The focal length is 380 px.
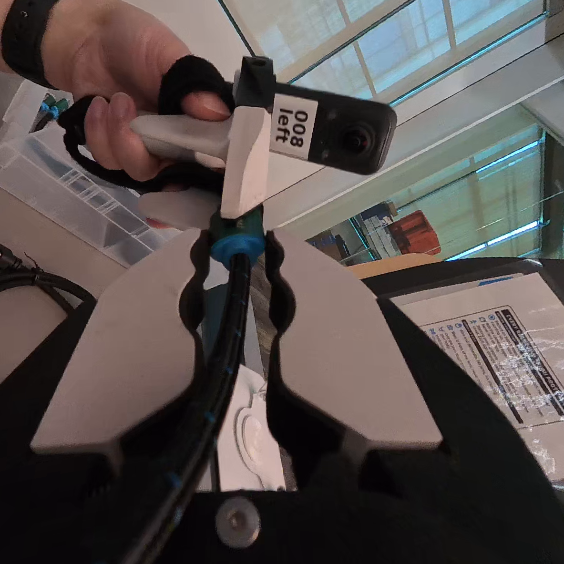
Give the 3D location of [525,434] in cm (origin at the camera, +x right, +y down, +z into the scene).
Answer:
(23.2, 14.6, 41.3)

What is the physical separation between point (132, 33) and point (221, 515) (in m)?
0.233

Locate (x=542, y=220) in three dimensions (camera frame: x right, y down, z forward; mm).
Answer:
(3325, -827, 5320)

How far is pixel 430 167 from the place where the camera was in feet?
11.830

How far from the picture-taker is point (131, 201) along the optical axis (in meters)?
0.366

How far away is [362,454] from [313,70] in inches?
134.66

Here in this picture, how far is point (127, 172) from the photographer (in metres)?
0.207

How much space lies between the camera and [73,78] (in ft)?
0.705

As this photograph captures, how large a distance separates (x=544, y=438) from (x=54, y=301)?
0.484 m

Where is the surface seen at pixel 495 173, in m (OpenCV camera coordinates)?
(2.329, -1.228, 4.459)

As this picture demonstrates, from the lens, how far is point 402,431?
0.069m

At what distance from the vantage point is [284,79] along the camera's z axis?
9.859 feet

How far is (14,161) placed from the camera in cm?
31.0

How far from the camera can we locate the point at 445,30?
3.021m

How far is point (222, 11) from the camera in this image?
2.441 meters
